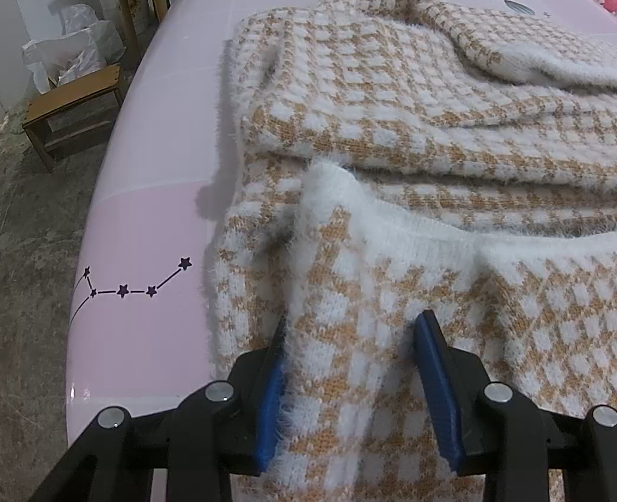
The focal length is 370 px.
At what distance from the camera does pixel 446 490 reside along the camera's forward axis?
0.284 feet

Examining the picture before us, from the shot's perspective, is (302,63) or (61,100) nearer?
(302,63)

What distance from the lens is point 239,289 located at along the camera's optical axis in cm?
13.0

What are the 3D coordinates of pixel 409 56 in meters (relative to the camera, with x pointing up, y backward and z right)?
(0.105, -0.175, 0.053)

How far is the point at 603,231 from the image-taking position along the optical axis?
4.99 inches

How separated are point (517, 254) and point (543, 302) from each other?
1.9 cm

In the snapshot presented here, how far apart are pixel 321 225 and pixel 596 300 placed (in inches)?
4.15

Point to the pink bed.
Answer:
[143, 240]

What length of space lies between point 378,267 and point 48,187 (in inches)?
41.41

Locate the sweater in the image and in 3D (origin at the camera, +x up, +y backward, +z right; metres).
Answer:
(473, 168), at (0.032, -0.132, 0.064)

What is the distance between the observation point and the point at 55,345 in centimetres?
61.5

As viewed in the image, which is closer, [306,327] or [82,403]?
[306,327]

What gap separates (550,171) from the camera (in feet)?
0.410

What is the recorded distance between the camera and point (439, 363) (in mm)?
88

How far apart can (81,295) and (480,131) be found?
0.645 feet

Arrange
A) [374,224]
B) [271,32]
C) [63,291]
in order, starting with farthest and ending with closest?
[63,291] → [271,32] → [374,224]

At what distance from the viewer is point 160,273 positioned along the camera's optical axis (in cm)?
14.7

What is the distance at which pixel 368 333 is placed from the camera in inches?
4.07

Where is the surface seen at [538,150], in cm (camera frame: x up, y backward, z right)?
(4.3, -13.1, 9.7)
